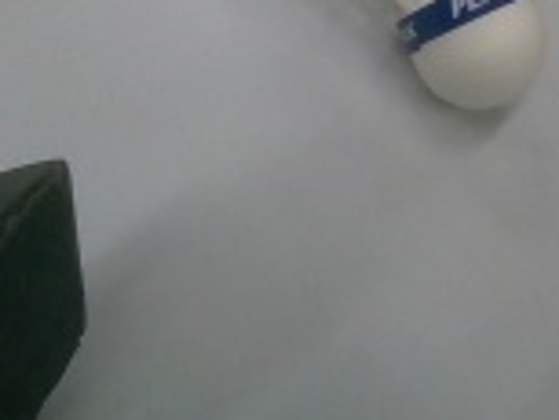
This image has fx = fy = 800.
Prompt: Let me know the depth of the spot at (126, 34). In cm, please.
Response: 14.4 cm, roughly.

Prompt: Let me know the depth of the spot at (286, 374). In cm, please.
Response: 13.1 cm, roughly.

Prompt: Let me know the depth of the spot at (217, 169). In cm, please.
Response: 14.0 cm, roughly.

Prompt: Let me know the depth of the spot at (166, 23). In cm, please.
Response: 14.7 cm, roughly.

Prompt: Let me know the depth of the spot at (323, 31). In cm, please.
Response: 15.6 cm, roughly.

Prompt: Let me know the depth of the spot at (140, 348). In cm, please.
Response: 12.6 cm, roughly.

